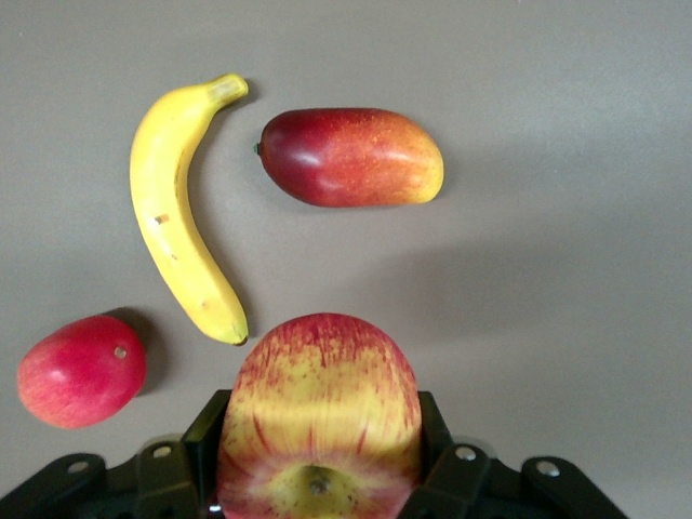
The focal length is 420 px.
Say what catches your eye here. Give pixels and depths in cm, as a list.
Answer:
- mango [351,157]: 25.4 cm
- apple [320,416]: 11.3 cm
- banana [178,239]: 28.6 cm
- plain red fruit [81,369]: 27.6 cm

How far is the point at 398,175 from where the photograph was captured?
262 millimetres

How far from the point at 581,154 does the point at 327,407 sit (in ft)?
0.927

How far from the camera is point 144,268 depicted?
327 mm

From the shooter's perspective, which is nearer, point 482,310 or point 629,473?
point 482,310

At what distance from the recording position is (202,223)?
0.320 metres

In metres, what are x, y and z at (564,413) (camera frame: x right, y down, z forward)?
(0.177, 0.122, 0.341)

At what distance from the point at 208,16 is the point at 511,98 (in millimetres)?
222

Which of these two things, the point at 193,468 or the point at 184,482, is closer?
the point at 184,482

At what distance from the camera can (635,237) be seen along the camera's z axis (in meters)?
0.312

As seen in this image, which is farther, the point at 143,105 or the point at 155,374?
the point at 155,374

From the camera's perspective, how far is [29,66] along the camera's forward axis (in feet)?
0.983

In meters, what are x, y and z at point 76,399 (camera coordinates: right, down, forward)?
(-0.182, 0.090, 0.276)

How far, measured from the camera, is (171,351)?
0.340 m

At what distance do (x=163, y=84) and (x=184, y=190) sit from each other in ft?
0.258

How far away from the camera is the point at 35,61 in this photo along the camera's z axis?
299 millimetres

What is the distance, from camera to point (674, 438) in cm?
34.2

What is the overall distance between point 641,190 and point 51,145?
0.439 meters
